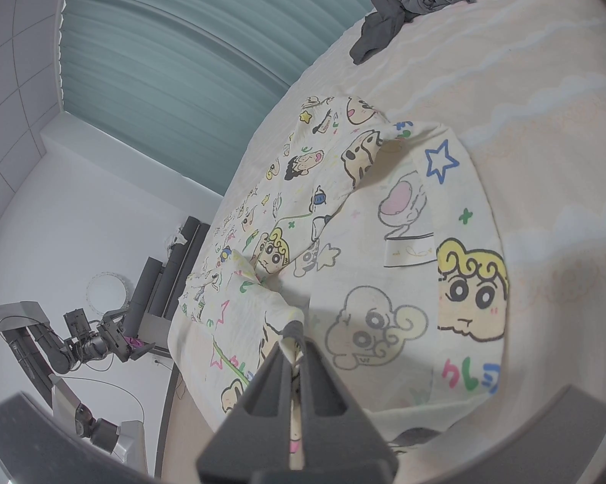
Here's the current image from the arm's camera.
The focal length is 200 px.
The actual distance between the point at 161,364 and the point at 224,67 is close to 3014 mm.
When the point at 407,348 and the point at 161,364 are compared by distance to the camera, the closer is the point at 407,348.
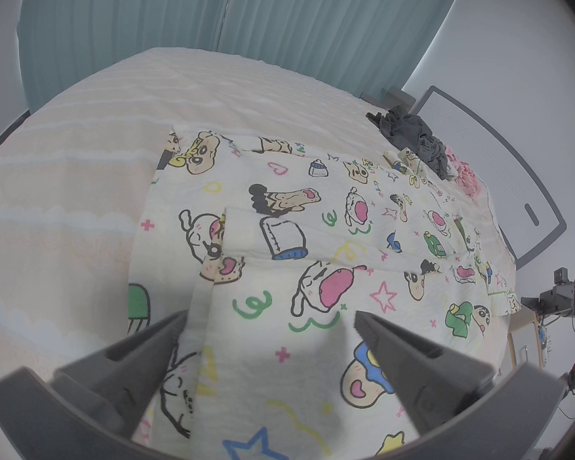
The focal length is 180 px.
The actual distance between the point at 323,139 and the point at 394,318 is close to 267 mm.
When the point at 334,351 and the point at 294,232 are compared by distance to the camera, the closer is the point at 334,351.
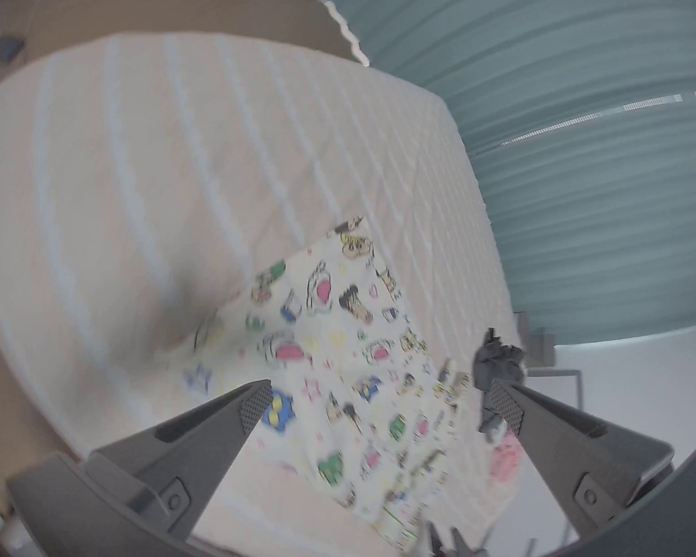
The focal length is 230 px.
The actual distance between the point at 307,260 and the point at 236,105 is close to 218 mm.
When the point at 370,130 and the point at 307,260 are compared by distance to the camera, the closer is the point at 307,260.
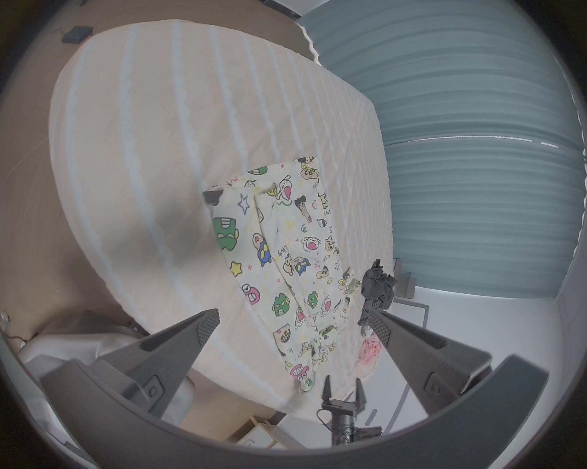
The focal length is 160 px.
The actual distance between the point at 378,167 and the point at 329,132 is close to 611 mm.
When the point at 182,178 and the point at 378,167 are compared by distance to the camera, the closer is the point at 182,178.
